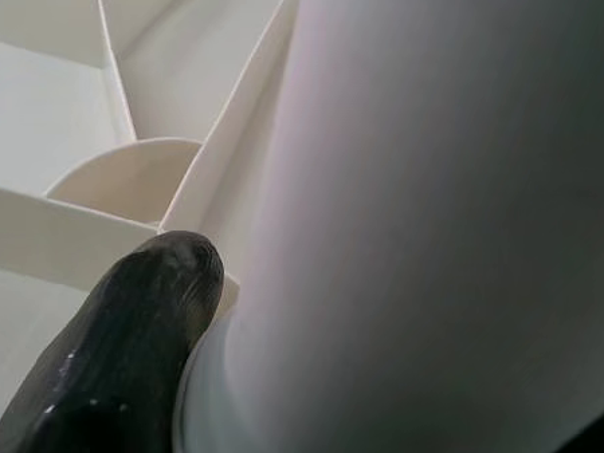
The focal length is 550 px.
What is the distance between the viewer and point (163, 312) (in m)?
0.07

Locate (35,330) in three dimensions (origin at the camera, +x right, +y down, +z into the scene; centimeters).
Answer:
(-6.0, 2.4, 12.3)

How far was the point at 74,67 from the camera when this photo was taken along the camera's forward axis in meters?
0.21

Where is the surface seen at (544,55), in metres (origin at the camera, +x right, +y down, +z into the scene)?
(0.019, -0.013, 0.042)

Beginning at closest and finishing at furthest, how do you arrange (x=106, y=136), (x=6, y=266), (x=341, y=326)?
(x=341, y=326)
(x=6, y=266)
(x=106, y=136)

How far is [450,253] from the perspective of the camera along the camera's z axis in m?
0.05

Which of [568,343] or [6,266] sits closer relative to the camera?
[568,343]

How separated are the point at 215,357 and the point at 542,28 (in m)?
0.05

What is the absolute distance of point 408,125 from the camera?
0.160ft

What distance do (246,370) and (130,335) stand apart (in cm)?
1.4

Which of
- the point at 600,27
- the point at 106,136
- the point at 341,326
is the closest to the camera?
the point at 600,27

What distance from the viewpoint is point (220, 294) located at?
0.302 ft

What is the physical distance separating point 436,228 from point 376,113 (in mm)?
12

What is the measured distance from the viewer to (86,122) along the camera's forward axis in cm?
19.1

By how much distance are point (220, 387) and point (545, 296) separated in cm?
3.6

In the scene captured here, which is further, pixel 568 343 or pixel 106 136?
pixel 106 136

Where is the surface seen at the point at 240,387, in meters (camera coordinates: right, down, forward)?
(-0.007, 0.018, 0.062)

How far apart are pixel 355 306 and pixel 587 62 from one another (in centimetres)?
3.2

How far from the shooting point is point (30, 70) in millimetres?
206

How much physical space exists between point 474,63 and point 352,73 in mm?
11

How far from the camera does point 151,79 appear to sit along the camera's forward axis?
0.717ft

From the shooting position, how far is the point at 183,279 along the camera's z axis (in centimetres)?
7.3

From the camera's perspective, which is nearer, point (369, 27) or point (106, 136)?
point (369, 27)
